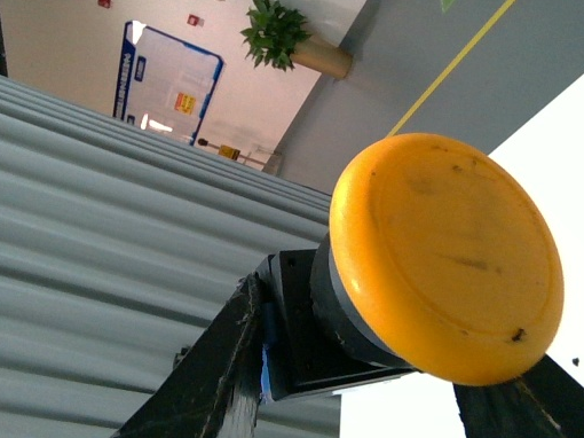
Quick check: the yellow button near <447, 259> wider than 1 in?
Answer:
Yes
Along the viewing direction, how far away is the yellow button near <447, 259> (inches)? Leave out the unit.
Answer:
2.4
